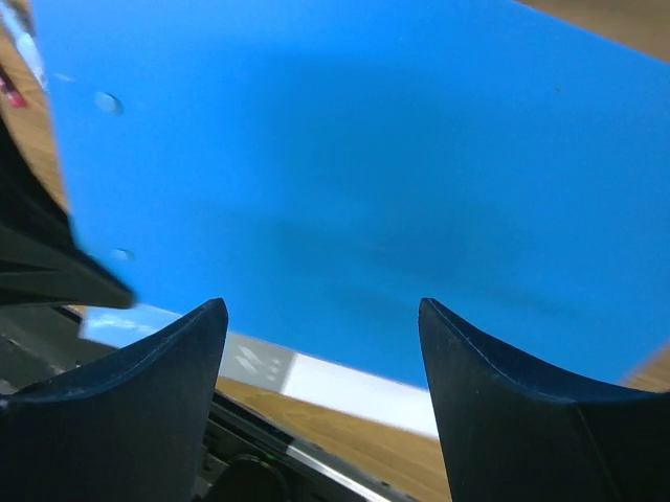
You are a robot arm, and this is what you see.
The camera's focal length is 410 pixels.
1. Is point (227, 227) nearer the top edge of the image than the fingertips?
Yes
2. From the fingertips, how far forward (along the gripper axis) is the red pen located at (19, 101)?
Around 25.2 centimeters
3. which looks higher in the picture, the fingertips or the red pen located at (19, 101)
The red pen located at (19, 101)
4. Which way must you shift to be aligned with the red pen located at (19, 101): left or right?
Left
